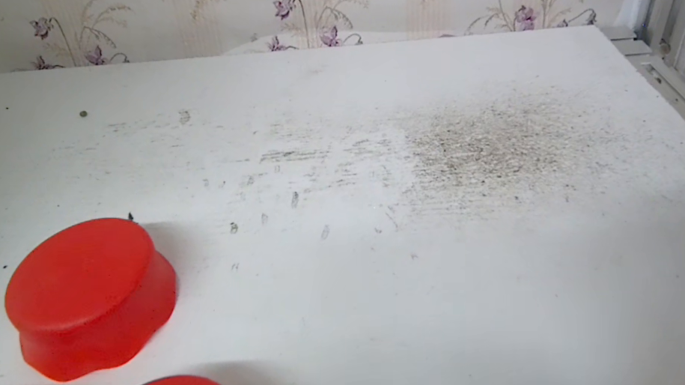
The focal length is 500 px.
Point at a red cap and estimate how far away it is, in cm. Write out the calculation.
Location: (93, 285)
Edges: (66, 228), (118, 365)
Size in the image = √((118 - 66)² + (365 - 228)²) = 147 px
Physical size ≈ 7.0 cm
Depth = focal length · physical size / size in the image = 500 · 7.0 / 147 = 23.8 cm
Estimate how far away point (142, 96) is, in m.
0.413
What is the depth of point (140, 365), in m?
0.227
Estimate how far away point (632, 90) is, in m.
0.374
